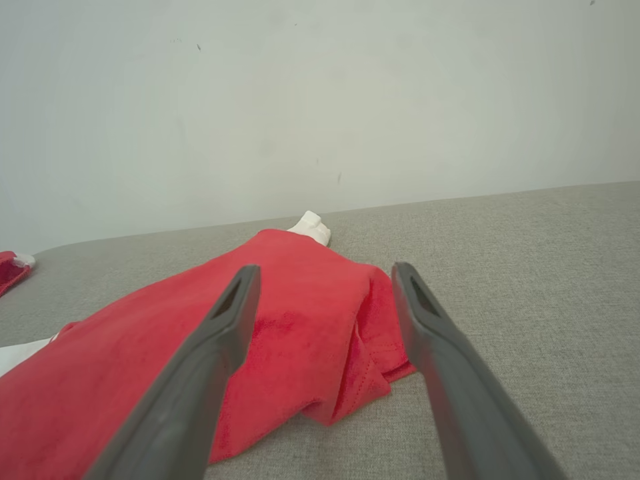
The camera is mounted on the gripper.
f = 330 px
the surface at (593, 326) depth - 19.0 centimetres
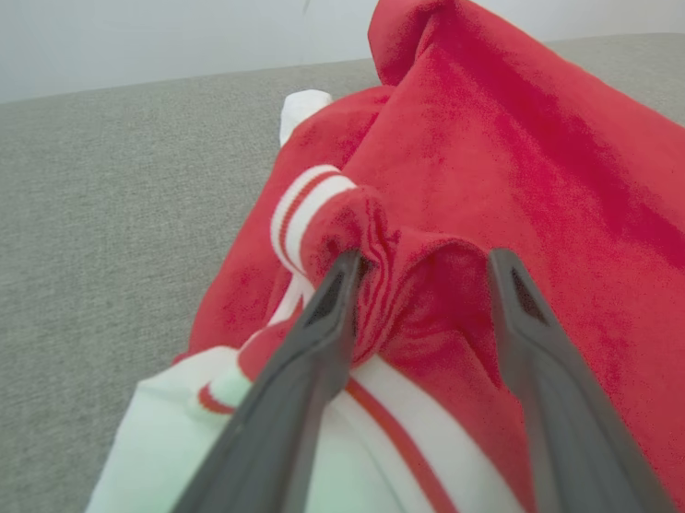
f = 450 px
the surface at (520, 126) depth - 19.2 centimetres
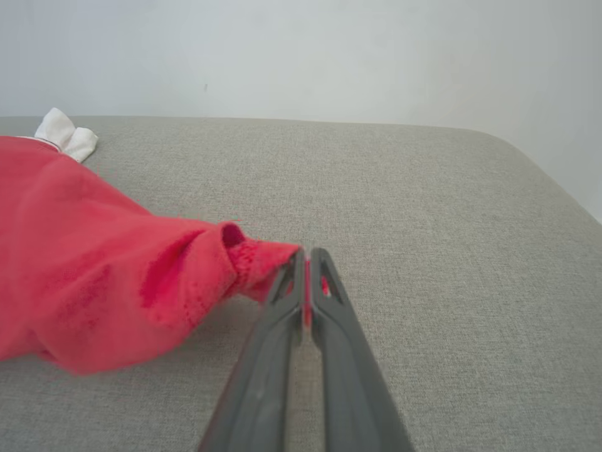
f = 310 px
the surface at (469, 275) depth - 21.1 centimetres
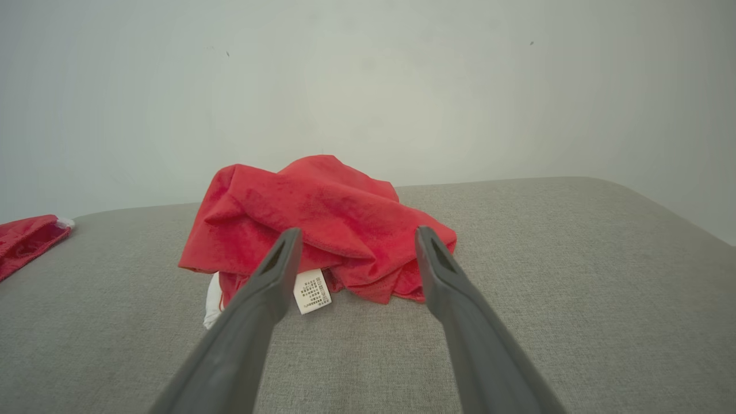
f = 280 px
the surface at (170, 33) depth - 53.9 centimetres
